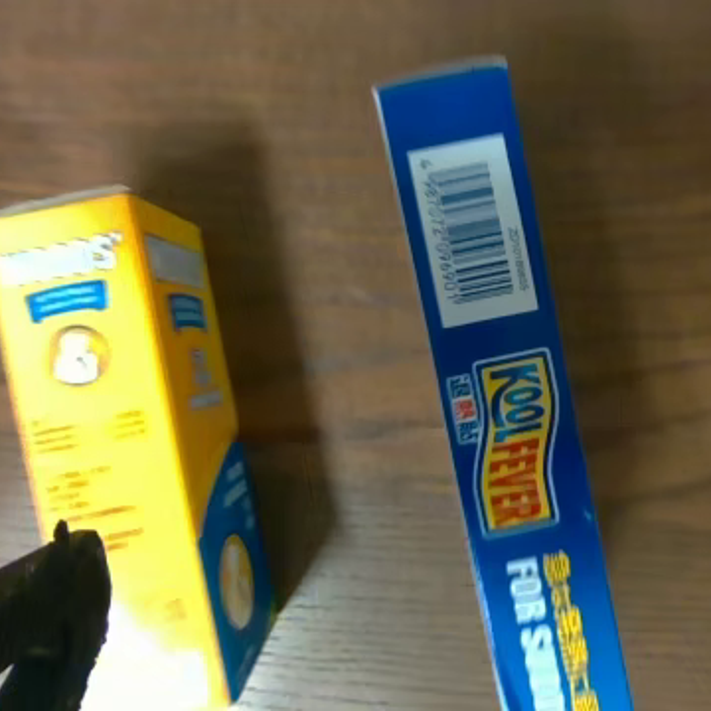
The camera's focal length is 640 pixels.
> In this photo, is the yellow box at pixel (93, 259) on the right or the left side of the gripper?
left
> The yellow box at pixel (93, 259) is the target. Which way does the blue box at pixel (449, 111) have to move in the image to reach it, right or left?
left
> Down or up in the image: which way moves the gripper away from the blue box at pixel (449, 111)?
down
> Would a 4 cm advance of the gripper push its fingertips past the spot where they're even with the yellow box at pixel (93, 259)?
no
